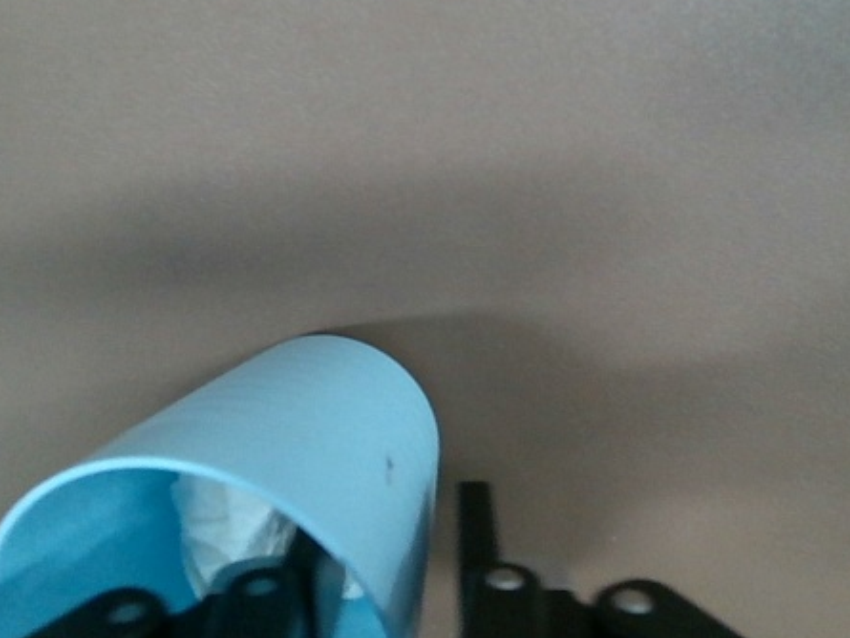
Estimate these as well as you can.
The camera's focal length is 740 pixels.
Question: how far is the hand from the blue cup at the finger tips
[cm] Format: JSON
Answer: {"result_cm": 4.1}

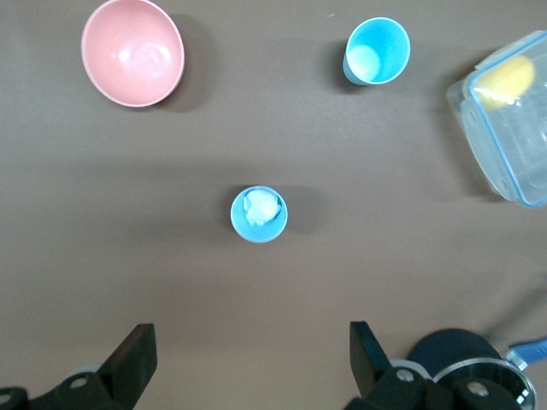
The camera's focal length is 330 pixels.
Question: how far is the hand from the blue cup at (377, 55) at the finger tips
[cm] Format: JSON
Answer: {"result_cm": 43.5}

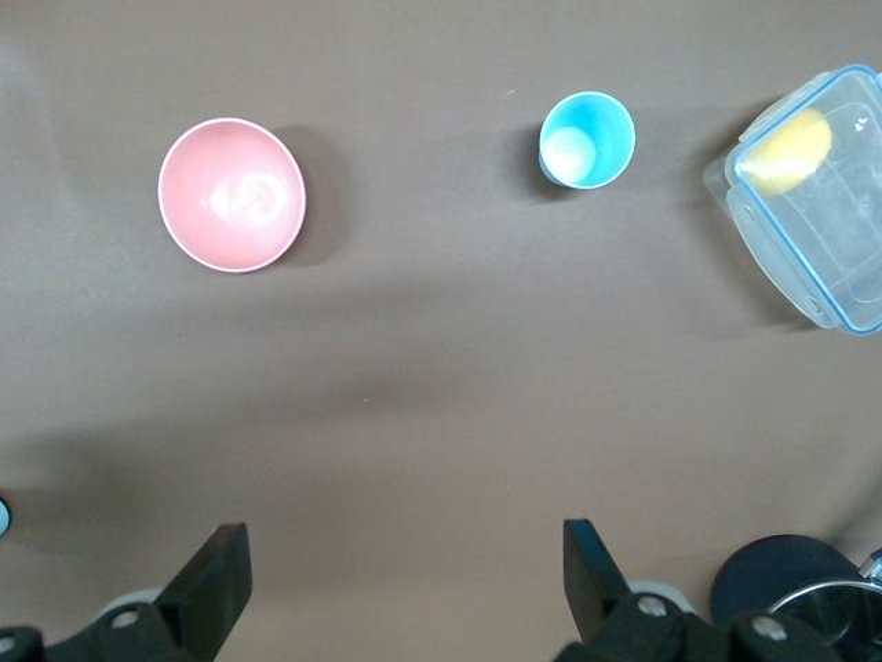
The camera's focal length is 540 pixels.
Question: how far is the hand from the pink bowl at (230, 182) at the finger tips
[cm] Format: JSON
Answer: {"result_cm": 44.6}

